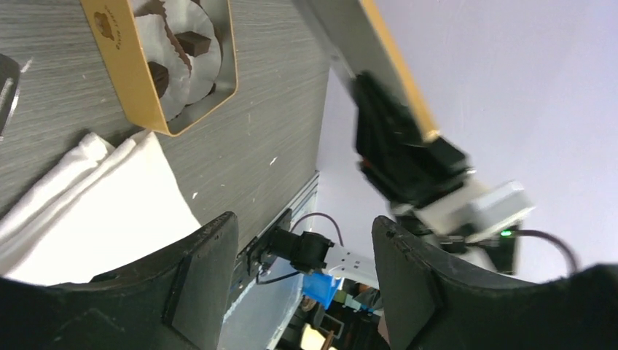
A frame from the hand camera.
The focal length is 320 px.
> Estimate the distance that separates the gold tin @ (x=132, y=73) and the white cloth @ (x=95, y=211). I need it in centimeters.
That's roughly 12.2 cm.
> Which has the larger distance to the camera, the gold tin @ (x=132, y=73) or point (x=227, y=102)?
Point (x=227, y=102) is further.
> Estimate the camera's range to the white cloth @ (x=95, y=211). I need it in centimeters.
Depth: 26.8 cm.
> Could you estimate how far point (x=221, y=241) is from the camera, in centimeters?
It's about 11.9 cm away.
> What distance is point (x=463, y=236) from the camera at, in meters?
Somewhere near 0.224 m.
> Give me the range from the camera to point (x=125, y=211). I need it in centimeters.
Roughly 29.8 cm.
